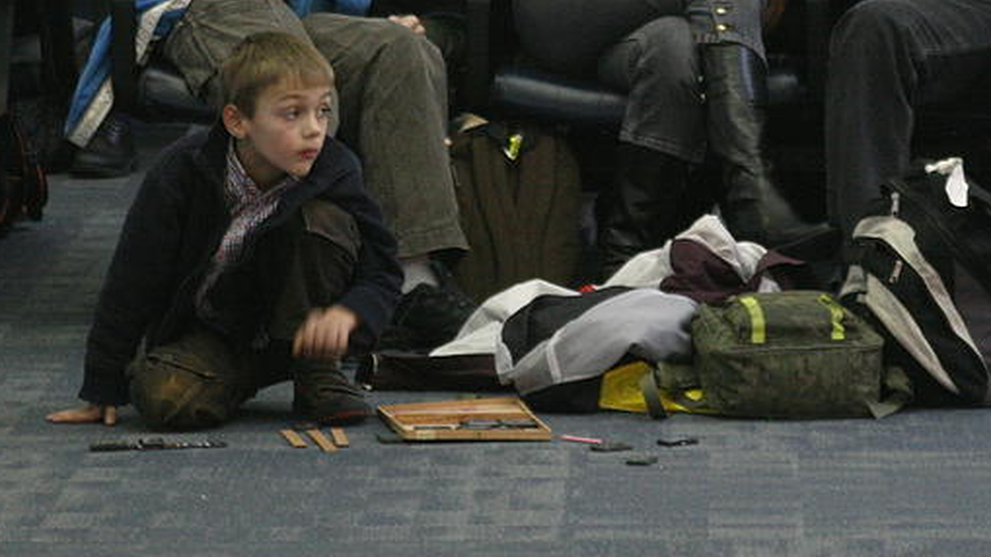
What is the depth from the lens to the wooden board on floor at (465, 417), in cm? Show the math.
Edges: (381, 419), (543, 420)
True span parallel to the image plane ≈ 26.1 cm
Apparent span = √((543 - 381)² + (420 - 419)²) = 162 px
Focal length ≈ 4770 px
Depth = focal length · true span / apparent span = 4770 · 26.1 / 162 = 768.5 cm
